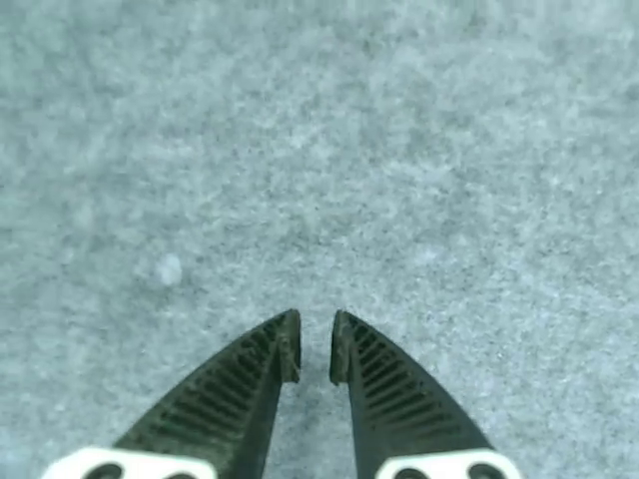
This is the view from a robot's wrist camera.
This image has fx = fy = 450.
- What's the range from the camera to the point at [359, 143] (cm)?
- 12.6 cm
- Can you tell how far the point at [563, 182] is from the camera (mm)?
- 128 mm
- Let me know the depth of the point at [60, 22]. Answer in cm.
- 12.0 cm
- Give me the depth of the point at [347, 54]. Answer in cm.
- 12.3 cm
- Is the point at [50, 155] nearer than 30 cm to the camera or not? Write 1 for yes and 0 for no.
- 1
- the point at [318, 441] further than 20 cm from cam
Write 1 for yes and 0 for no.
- 0
